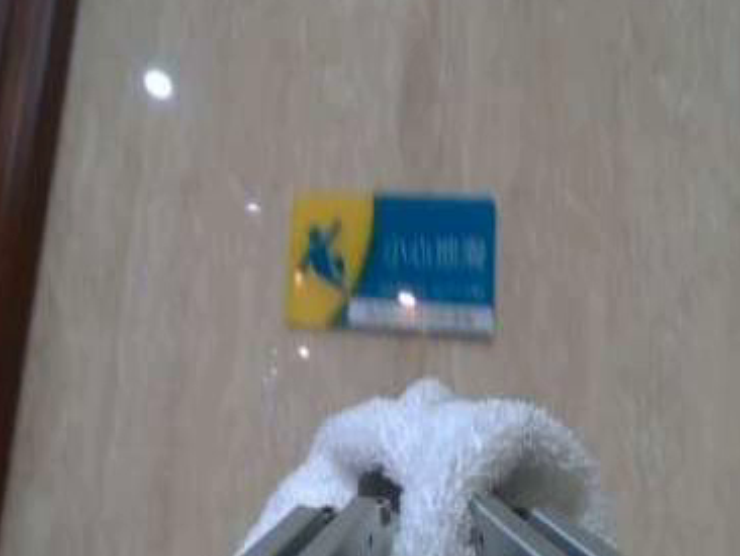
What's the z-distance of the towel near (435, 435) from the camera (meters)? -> roughly 0.18 m
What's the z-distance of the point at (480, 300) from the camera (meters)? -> roughly 0.37 m
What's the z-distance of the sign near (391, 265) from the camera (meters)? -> roughly 0.38 m
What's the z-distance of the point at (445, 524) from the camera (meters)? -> roughly 0.17 m
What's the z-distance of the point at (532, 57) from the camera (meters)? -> roughly 0.39 m
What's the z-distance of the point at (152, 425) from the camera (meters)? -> roughly 0.38 m
